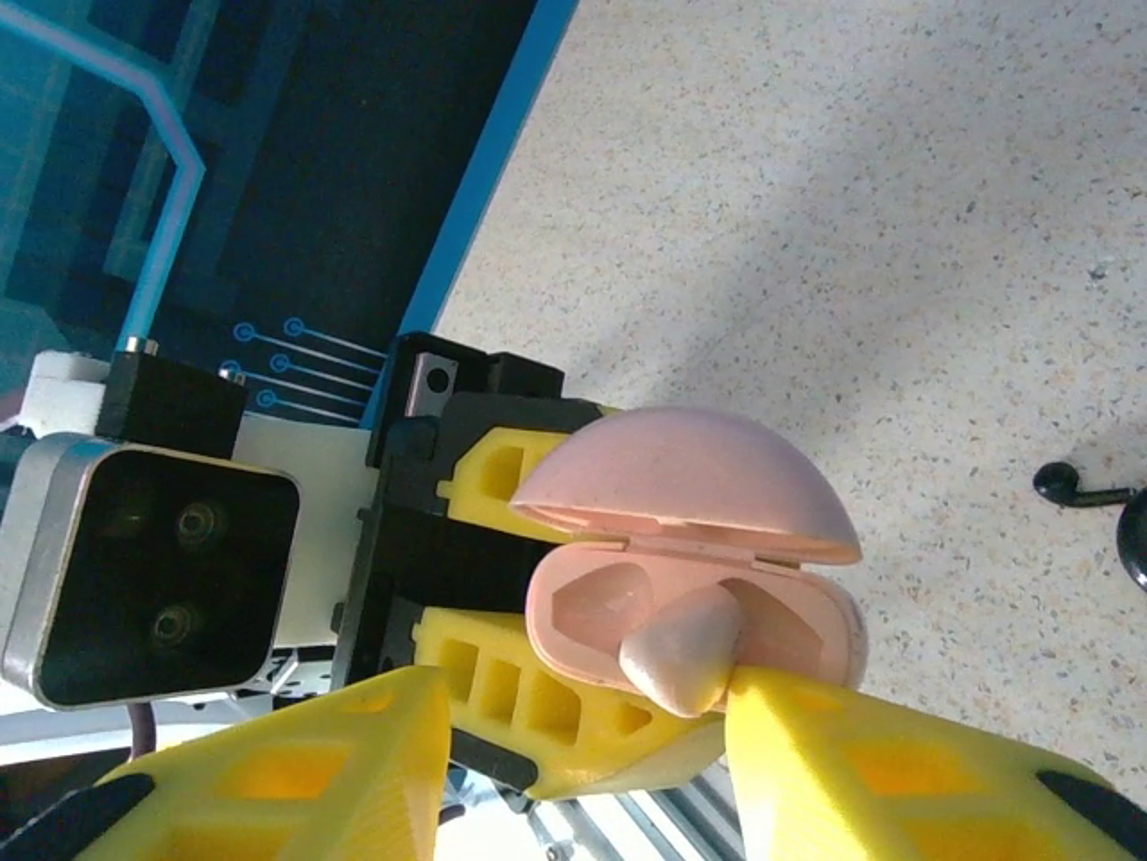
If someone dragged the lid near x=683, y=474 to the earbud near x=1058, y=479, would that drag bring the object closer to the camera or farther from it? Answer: farther
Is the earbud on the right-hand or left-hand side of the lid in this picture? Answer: right
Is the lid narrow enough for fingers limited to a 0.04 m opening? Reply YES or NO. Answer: YES
